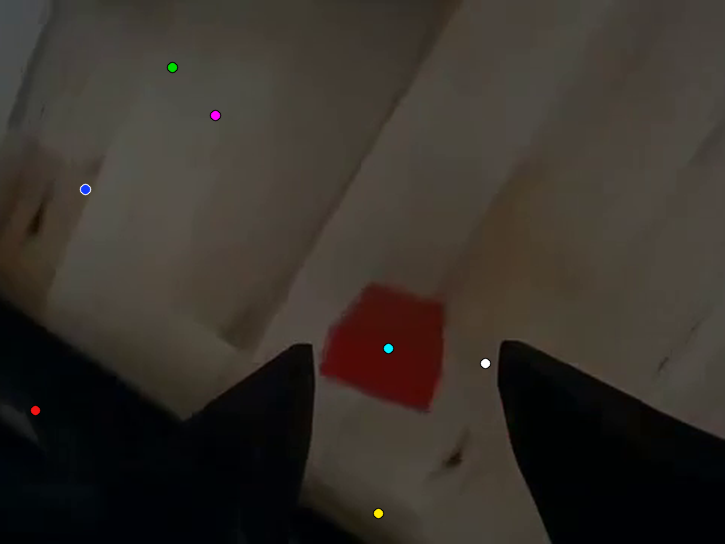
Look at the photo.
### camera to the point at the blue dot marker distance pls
The distance between the lens and the point at the blue dot marker is 8.0 in.

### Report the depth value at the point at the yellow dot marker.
Judging by eye, the point at the yellow dot marker is 8.2 in from the camera.

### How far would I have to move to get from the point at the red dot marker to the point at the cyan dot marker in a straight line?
Going straight from the point at the red dot marker to the point at the cyan dot marker covers 6.4 in.

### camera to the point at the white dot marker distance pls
Measured from the camera, the point at the white dot marker is 7.4 in away.

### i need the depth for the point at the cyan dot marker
From the viewpoint of this photo, the point at the cyan dot marker is 5.4 in away.

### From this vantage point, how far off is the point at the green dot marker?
In camera coordinates, the point at the green dot marker has a depth of 7.4 in.

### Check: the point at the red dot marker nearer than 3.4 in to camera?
no

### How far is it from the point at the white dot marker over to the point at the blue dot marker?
A straight line from the point at the white dot marker to the point at the blue dot marker would be 7.0 in long.

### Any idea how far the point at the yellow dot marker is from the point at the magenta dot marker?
The estimated distance from the point at the magenta dot marker to the point at the yellow dot marker is 6.9 in.

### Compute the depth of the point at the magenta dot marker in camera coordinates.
In camera coordinates, the point at the magenta dot marker has a depth of 7.4 in.

